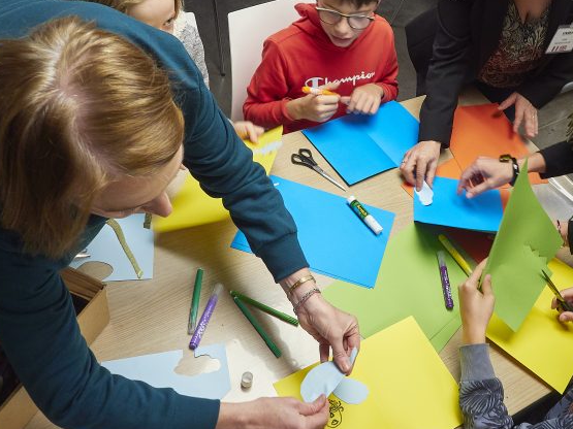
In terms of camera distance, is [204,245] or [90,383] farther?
[204,245]

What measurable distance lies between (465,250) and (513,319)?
23cm

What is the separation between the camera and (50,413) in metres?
0.91

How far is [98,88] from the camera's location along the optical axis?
2.25 feet

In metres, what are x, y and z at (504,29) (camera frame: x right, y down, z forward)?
(0.66, -0.56, 1.67)

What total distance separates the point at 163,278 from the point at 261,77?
75 centimetres

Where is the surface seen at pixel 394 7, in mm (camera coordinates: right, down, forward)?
(702, -1344, 3613)

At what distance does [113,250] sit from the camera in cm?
128

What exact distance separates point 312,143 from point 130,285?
0.59 m

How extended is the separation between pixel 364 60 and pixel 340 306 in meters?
0.93

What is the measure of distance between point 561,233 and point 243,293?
77 centimetres

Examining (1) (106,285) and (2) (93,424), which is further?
(1) (106,285)

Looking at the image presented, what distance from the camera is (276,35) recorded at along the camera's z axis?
67.1 inches

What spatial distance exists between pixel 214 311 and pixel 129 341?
0.16 metres

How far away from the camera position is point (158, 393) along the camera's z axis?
95cm

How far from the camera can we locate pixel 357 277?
1.26m

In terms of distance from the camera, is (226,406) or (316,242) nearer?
(226,406)

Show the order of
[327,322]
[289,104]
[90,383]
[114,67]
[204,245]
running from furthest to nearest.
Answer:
[289,104] > [204,245] > [327,322] > [90,383] > [114,67]

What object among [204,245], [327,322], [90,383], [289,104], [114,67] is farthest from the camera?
[289,104]

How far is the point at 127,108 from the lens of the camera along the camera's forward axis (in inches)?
27.5

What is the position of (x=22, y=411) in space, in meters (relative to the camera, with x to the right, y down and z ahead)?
(-0.43, 0.32, 1.01)

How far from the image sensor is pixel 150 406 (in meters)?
0.93

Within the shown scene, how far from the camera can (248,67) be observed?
1792 mm
